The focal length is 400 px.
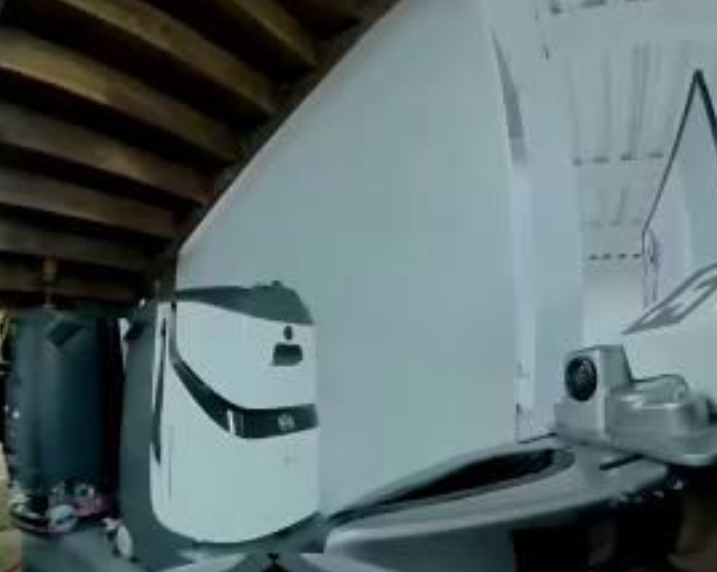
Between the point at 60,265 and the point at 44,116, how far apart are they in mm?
771

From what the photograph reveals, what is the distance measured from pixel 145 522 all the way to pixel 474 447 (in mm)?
1166

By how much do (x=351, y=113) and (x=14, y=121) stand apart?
130.6cm

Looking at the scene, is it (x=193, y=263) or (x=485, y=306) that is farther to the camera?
(x=193, y=263)

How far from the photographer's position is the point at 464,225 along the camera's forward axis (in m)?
1.451

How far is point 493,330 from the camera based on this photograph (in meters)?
1.361

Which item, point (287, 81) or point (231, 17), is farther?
point (287, 81)

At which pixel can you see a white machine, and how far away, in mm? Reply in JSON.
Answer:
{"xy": [236, 412], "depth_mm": 1126}

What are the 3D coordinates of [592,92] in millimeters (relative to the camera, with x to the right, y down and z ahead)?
(1569, -1303, 2547)

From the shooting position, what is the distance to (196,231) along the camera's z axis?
2054 millimetres

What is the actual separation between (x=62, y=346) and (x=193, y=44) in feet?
4.316

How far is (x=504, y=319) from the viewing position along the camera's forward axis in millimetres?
1354

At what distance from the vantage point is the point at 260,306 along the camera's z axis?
1.259 metres

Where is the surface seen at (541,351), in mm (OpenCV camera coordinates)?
(873, 288, 1883)

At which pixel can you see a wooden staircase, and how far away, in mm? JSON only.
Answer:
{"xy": [151, 28], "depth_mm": 1180}

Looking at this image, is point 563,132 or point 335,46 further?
point 563,132

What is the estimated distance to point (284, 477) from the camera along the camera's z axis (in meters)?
1.196

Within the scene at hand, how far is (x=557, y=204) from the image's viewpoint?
2004mm

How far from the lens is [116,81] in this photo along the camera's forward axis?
1.257 m
